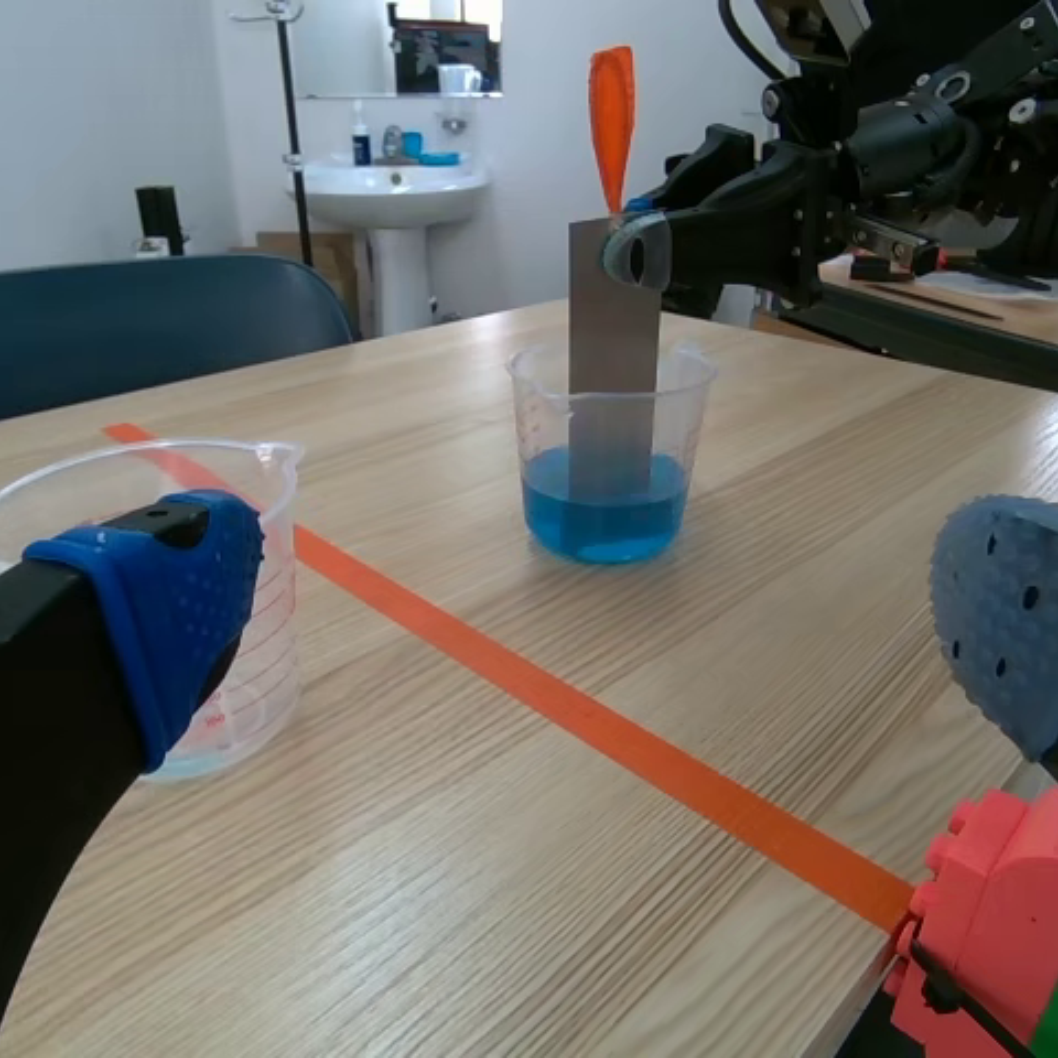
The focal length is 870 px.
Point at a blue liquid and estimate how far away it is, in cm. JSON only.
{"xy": [631, 527], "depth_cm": 39.1}
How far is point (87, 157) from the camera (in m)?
2.099
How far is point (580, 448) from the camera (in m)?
0.369
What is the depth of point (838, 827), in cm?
26.1
